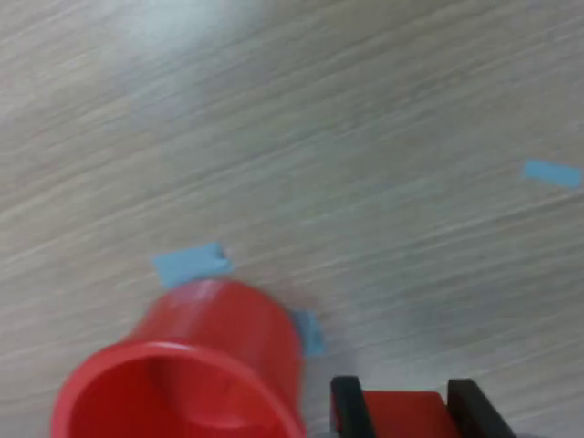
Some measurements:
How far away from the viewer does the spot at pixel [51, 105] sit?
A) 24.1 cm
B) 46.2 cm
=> A
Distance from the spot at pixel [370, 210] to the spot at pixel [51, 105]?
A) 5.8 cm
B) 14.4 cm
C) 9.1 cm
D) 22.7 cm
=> B
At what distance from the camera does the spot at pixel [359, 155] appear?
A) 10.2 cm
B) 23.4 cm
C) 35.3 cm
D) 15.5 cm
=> B
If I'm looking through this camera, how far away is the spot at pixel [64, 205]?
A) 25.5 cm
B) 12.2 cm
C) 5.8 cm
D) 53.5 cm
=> A
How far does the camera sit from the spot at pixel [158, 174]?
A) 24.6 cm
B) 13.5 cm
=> A
